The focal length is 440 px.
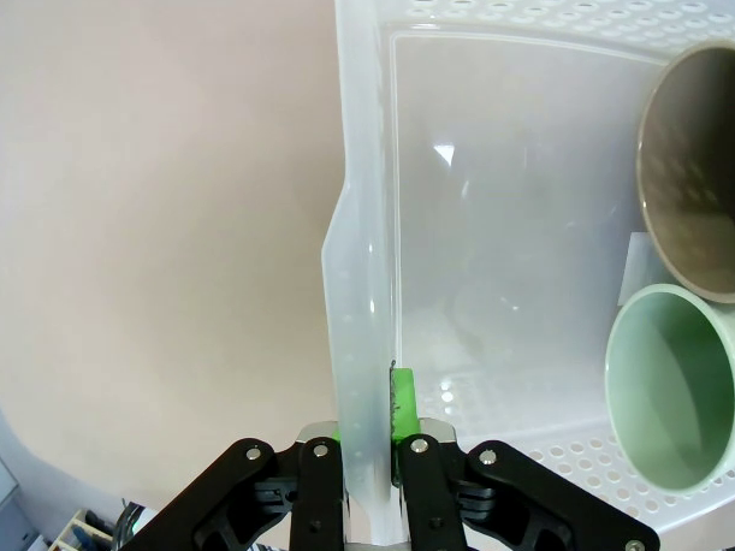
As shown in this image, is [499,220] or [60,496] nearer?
[499,220]

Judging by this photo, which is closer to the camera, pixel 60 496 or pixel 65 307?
pixel 65 307

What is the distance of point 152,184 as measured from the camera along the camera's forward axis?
240 mm

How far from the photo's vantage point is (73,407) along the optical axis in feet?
1.170

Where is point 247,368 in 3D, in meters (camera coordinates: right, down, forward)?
(-0.080, 0.062, 0.280)

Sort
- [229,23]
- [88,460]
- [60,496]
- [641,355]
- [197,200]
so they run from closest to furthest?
[641,355], [229,23], [197,200], [88,460], [60,496]

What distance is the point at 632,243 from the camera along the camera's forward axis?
19.3 centimetres

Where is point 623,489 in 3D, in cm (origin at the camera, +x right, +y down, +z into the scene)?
(12.4, 10.3, 16.8)

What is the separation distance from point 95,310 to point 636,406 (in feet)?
1.172

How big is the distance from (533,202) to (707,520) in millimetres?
357

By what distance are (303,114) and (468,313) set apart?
0.131m

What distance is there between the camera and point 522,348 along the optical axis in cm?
22.7

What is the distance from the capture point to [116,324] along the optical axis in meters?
0.293

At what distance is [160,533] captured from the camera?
0.235 feet

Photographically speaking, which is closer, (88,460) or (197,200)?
(197,200)

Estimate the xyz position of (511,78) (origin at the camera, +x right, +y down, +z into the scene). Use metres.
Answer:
(0.063, -0.087, 0.172)

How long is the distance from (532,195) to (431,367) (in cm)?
10.9

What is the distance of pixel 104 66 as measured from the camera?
21.3cm

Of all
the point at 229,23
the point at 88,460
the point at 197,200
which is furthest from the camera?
the point at 88,460

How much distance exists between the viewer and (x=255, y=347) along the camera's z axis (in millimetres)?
270

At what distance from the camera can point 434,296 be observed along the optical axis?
0.718ft

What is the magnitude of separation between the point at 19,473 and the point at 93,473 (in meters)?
3.579

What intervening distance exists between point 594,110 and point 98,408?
446 mm
